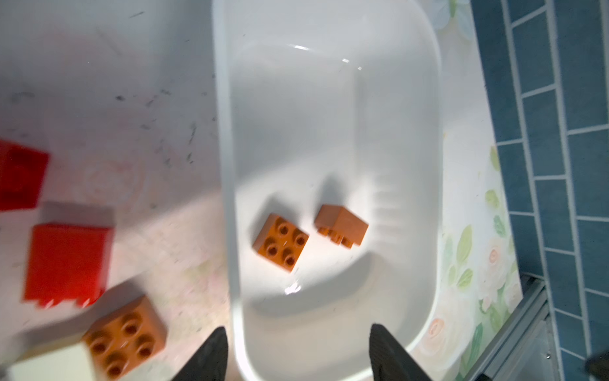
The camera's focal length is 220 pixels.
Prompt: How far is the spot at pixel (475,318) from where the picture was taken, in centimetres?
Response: 31.5 cm.

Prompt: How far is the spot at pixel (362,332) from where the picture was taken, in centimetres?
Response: 18.2 cm.

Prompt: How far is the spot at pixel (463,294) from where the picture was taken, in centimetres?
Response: 30.2 cm.

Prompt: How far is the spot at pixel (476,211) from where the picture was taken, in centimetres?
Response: 31.0 cm.

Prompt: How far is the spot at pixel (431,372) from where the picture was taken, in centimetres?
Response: 27.8 cm.

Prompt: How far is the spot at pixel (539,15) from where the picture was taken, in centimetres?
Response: 32.4 cm.

